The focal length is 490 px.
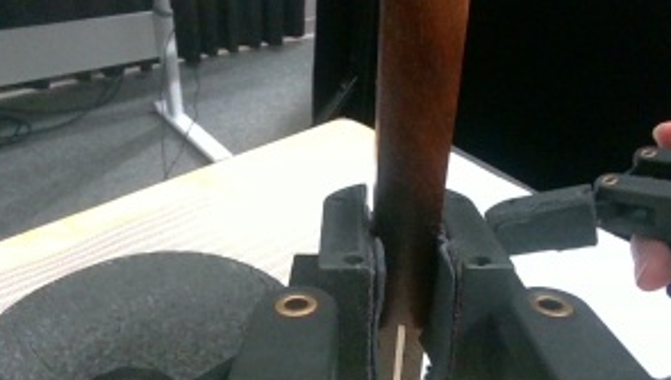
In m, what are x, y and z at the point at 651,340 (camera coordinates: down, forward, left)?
(0.110, 0.348, -0.231)

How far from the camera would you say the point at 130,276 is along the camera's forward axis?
0.33 meters

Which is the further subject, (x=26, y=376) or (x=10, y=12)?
(x=10, y=12)

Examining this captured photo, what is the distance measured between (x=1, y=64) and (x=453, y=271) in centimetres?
170.0

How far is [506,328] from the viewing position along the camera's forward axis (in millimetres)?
72

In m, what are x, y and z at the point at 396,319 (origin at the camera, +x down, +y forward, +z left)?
(0.025, 0.093, -0.012)

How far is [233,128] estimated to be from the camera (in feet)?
5.98

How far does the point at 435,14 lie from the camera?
2.73 inches

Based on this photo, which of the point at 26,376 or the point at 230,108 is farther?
the point at 230,108

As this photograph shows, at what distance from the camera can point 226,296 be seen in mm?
331

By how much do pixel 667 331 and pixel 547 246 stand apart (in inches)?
9.70

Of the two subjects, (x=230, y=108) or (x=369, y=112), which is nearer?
(x=369, y=112)

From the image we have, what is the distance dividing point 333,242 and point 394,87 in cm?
2.8

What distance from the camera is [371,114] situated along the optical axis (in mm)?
1549

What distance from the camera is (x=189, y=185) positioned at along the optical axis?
495 mm

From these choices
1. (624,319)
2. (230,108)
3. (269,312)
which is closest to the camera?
(269,312)

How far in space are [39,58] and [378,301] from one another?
5.559ft

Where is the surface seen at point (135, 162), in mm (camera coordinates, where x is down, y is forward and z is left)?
(-86, 1598, 641)

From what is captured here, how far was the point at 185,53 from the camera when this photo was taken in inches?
88.09

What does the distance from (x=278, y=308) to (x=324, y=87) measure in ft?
5.10

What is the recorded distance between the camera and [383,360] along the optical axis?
97 mm

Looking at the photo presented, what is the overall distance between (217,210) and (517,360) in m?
0.39

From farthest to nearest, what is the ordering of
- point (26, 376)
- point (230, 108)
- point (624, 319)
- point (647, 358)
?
1. point (230, 108)
2. point (624, 319)
3. point (647, 358)
4. point (26, 376)
